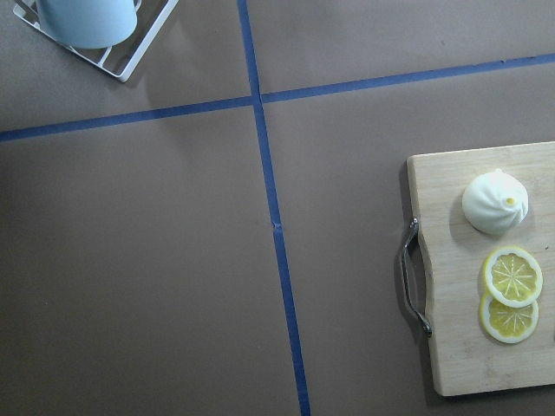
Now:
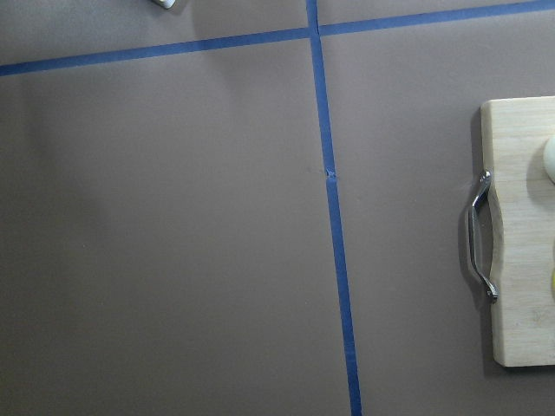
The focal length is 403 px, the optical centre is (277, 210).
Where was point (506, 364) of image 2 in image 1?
[443, 394]
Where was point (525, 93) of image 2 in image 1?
[444, 147]
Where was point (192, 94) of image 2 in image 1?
[148, 158]
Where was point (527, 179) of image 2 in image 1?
[450, 224]
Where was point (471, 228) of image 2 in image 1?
[405, 269]
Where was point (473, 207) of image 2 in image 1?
[406, 250]
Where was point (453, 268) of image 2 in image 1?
[391, 306]
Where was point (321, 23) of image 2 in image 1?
[263, 92]
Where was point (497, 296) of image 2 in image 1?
[431, 331]
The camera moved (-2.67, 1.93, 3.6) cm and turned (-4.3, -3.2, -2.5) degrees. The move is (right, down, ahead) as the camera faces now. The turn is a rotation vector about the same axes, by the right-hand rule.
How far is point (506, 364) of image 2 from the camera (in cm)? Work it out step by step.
Same point in image 1: (443, 394)
Lens distortion: small
Without the rotation = (443, 394) rotated by (4.3, 3.2, 2.5) degrees = (457, 370)
Disparity in x = 457 - 506 = -49 px
Pixels from centre = 457 - 277 = 180 px
Depth = (focal length · move right - pixels from centre · move ahead) / disparity = (403 · (-2.67) - 180 · 3.6) / (-49) = (-1076.01 - 648) / (-49) = -1724.01 / (-49) = 35.2 cm
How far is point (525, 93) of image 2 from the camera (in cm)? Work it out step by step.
Same point in image 1: (444, 147)
Lens distortion: small
Without the rotation = (444, 147) rotated by (4.3, 3.2, 2.5) degrees = (477, 122)
Disparity in x = 477 - 525 = -48 px
Pixels from centre = 477 - 277 = 200 px
Depth = (focal length · move right - pixels from centre · move ahead) / disparity = (403 · (-2.67) - 200 · 3.6) / (-48) = (-1076.01 - 720) / (-48) = -1796.01 / (-48) = 37.4 cm
